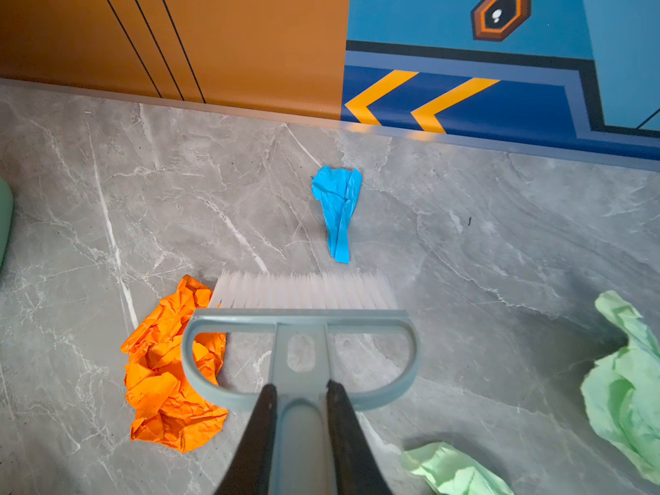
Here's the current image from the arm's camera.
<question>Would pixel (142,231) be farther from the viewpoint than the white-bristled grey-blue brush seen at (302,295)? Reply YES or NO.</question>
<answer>YES</answer>
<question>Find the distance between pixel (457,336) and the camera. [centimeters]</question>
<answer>25.6</answer>
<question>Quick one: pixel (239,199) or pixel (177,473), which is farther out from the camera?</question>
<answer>pixel (239,199)</answer>
